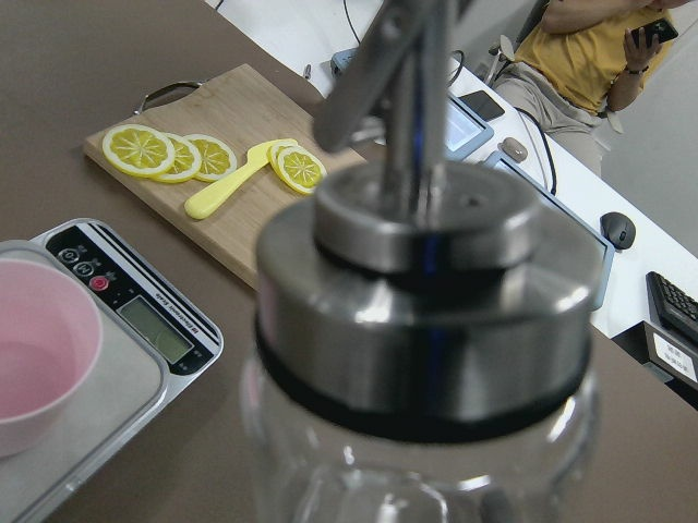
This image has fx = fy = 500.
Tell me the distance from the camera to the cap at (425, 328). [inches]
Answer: 8.4
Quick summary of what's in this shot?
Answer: A glass container with a metal top is up close over a brown table holding a pink cup on a digital scale and a cutting board with lemon slices and a yellow knife, with a person in a yellow shirt at a white desk behind.
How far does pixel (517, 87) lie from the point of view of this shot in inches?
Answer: 71.4
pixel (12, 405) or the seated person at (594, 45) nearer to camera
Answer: pixel (12, 405)
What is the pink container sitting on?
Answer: It's sitting on the electronic scale.
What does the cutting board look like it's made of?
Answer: It looks like light-coloured wood.
